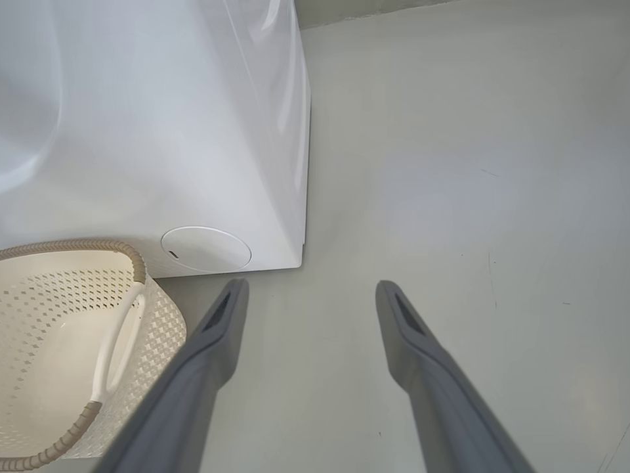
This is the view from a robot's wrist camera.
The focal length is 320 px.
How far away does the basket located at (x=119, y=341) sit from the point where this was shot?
27 centimetres
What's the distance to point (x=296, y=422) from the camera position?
33 centimetres
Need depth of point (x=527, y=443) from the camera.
29 centimetres
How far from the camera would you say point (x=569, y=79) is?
53 centimetres
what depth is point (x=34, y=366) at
42 centimetres
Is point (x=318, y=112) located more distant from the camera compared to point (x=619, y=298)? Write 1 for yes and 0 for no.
1
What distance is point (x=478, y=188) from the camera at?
45 centimetres
